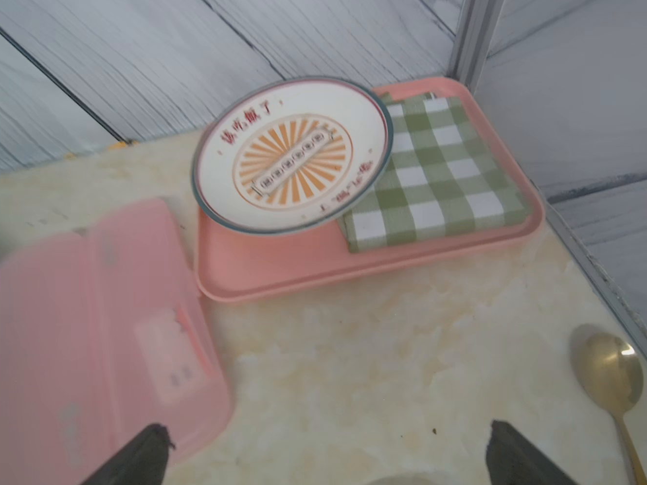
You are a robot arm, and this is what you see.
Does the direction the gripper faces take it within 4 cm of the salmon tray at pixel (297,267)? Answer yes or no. No.
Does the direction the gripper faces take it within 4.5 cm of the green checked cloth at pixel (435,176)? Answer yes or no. No.
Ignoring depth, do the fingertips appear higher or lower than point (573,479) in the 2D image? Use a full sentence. The fingertips are higher in the 2D image.
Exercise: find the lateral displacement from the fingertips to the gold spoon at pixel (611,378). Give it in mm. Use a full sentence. To line the gripper up with the gold spoon at pixel (611,378), it needs to move 191 mm to the right.
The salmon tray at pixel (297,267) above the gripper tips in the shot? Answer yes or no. Yes.
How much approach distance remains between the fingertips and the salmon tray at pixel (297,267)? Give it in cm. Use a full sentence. The gripper's remaining advance to be level with the salmon tray at pixel (297,267) is 16.8 cm.
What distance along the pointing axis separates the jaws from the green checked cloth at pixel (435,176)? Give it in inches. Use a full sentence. Moving straight along its axis, the tool tip reaches the level of the green checked cloth at pixel (435,176) after 8.7 in.
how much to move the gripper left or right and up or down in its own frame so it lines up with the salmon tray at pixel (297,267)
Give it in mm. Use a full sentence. To center the salmon tray at pixel (297,267) on the tool axis, the gripper moves 28 mm to the left and 51 mm down.
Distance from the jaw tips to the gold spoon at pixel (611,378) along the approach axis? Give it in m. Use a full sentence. Ignoring sideways offset, the gold spoon at pixel (611,378) is ahead of the fingertips along the gripper's pointing direction by 0.099 m.
